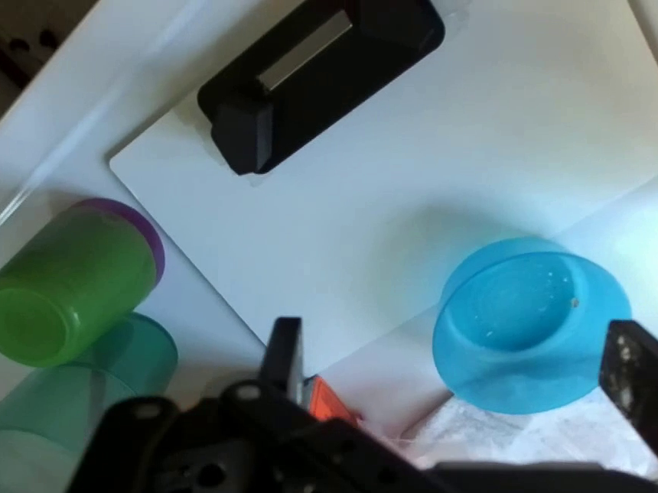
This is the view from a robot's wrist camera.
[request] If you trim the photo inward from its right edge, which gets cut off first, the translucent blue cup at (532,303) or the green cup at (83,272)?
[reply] the translucent blue cup
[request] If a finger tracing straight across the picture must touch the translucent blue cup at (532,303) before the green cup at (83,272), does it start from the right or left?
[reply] right
